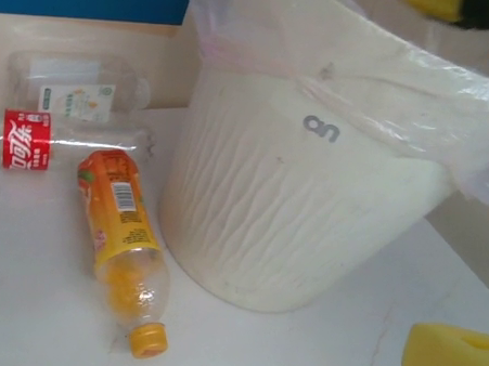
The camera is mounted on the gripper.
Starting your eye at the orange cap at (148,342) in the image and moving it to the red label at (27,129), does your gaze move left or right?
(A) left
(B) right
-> A
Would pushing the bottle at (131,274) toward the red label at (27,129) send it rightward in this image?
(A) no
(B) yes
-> A
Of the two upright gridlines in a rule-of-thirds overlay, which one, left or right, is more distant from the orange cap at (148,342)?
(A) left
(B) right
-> B
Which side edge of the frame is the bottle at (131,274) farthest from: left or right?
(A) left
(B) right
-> B
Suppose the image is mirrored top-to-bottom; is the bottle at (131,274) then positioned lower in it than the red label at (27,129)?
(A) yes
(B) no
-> B
